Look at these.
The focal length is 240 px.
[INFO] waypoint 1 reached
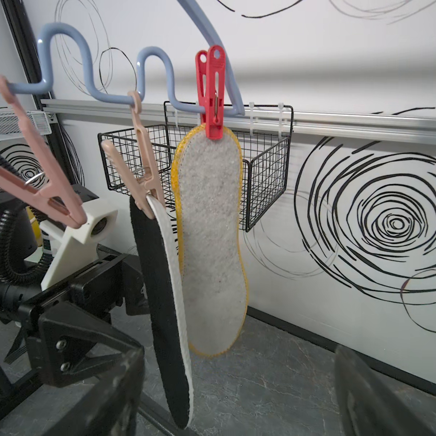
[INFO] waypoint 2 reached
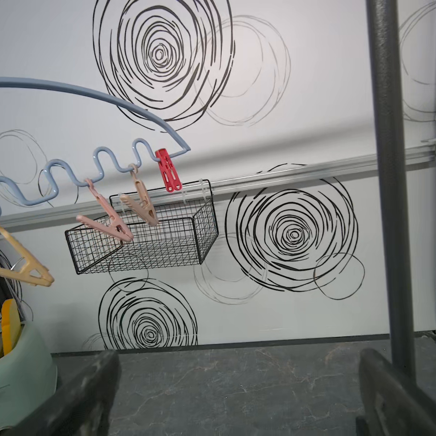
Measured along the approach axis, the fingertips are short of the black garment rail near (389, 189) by 0.090 m.
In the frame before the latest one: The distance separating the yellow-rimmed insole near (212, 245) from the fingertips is 0.109 m.
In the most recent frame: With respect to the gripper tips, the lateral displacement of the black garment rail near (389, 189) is 0.097 m to the right.
